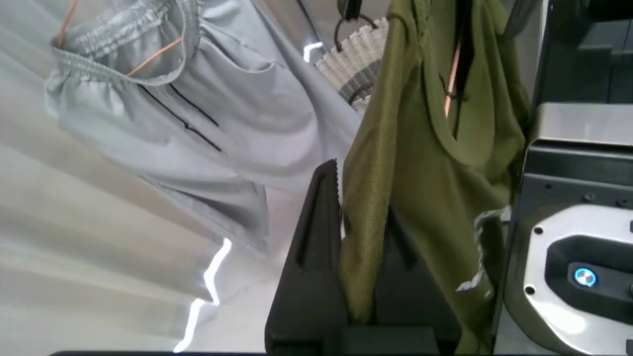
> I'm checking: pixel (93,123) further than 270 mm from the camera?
yes
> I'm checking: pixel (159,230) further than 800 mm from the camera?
yes
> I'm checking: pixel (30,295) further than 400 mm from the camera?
yes
